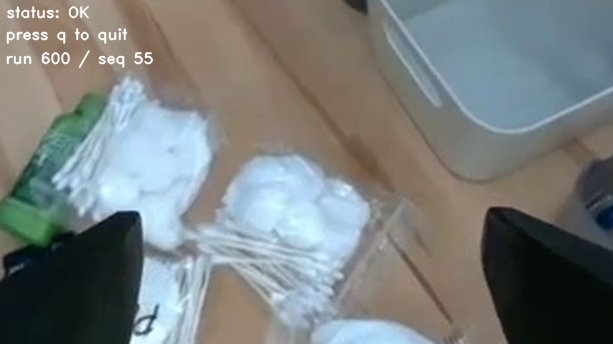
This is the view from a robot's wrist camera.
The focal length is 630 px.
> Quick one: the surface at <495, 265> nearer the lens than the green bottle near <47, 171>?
yes
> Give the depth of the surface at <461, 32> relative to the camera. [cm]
42.1 cm
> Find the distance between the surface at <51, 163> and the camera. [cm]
36.5 cm
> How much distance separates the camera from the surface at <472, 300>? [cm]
35.2 cm
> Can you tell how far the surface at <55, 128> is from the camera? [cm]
38.1 cm
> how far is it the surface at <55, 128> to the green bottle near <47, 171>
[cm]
3.2 cm
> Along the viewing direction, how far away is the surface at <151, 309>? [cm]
32.9 cm
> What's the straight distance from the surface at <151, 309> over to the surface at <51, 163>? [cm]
11.0 cm
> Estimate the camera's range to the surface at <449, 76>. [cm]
40.8 cm
